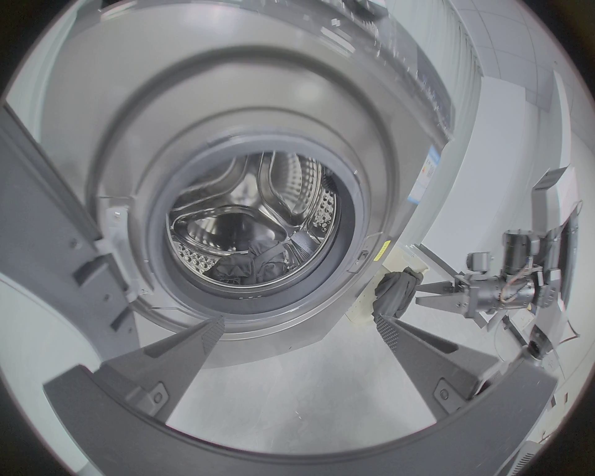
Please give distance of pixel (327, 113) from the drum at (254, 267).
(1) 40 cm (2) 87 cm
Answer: (1) 40 cm
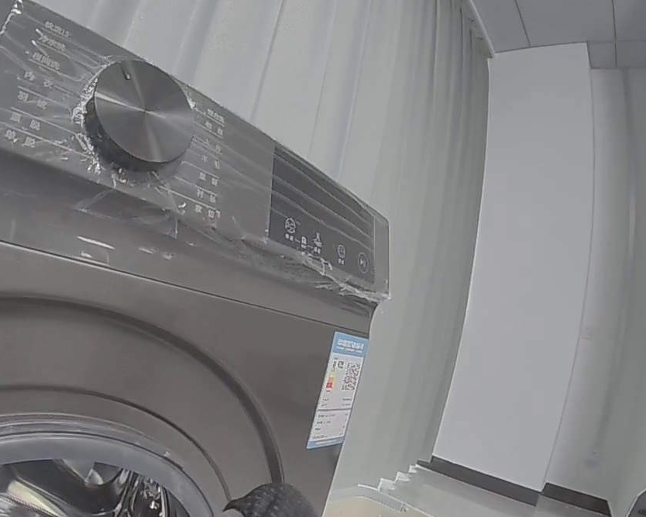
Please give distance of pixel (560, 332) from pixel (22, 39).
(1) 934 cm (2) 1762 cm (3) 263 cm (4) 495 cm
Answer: (3) 263 cm
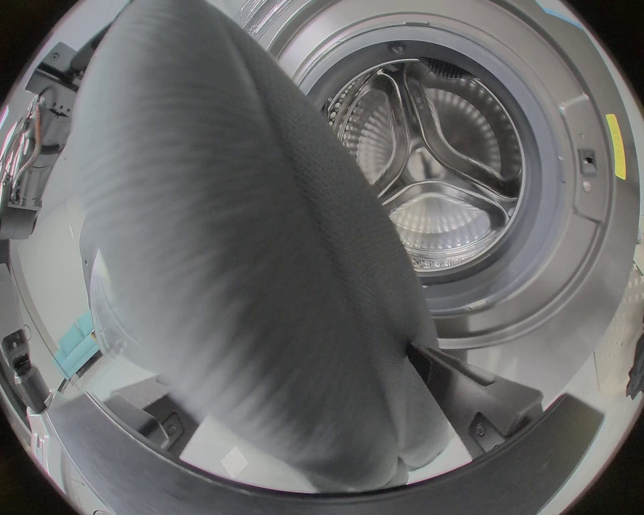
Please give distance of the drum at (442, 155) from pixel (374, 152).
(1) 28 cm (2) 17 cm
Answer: (2) 17 cm
